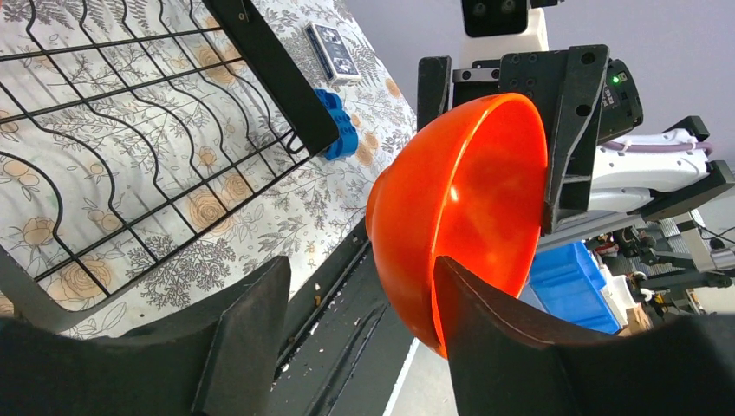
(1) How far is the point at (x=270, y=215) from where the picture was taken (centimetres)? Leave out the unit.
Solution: 37.3
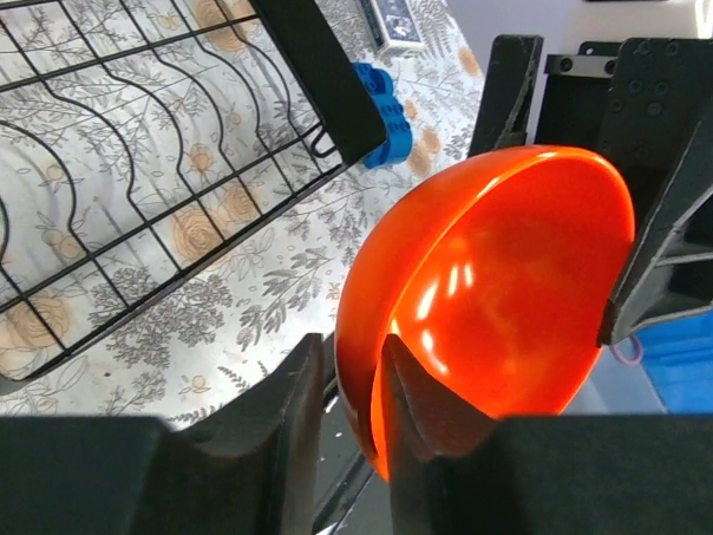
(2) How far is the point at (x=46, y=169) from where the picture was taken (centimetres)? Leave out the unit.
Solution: 27.1
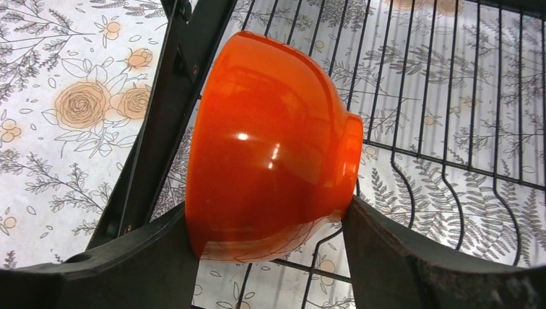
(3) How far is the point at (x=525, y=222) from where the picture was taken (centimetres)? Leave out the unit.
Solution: 22.2
